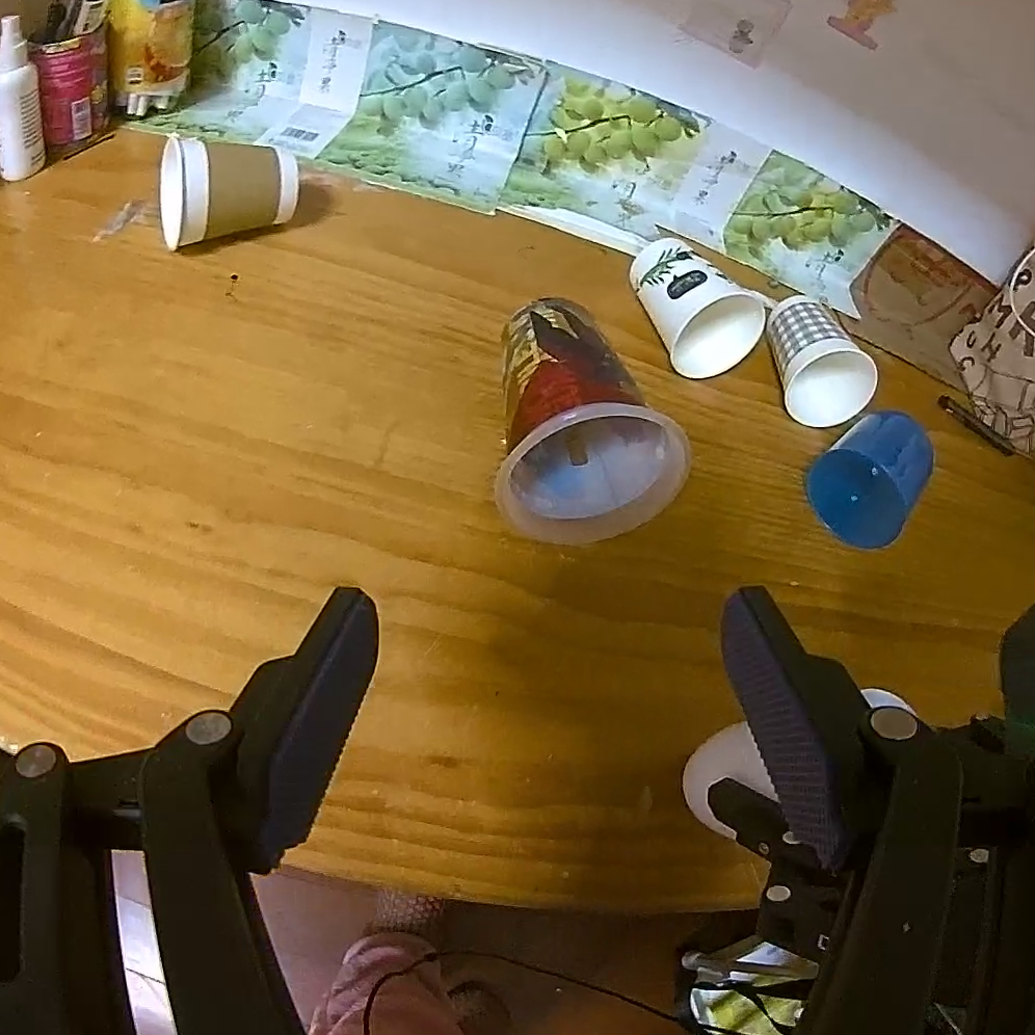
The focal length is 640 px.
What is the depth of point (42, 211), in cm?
33.0
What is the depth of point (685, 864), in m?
0.23
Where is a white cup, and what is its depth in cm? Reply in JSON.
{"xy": [706, 314], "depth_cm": 40.0}
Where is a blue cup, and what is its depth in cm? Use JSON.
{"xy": [867, 483], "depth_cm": 35.3}
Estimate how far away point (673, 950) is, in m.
0.76
